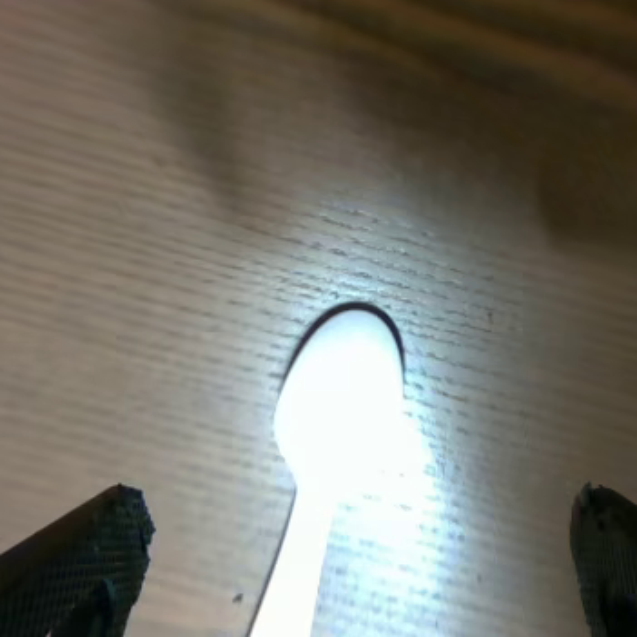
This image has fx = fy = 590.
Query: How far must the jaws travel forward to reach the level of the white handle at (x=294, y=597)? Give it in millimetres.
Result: About 61 millimetres
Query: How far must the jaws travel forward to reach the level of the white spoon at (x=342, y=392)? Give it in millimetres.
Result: About 65 millimetres
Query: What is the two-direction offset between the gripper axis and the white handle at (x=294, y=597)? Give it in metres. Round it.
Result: Left 0.02 metres / down 0.10 metres
